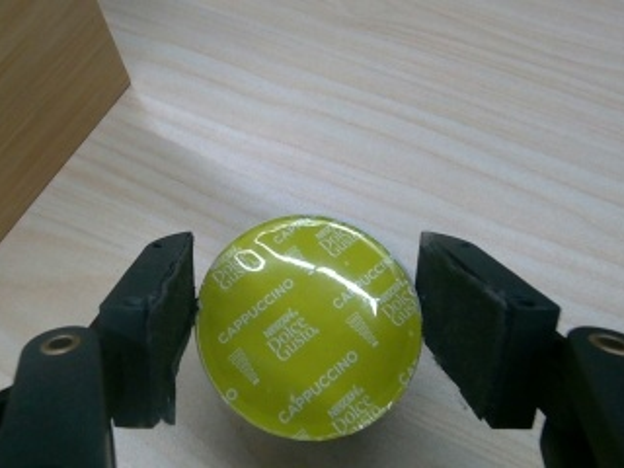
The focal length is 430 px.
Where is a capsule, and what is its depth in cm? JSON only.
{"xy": [309, 324], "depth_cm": 8.4}
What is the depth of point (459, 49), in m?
0.183
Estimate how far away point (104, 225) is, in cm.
15.1
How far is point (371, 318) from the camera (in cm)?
8.2
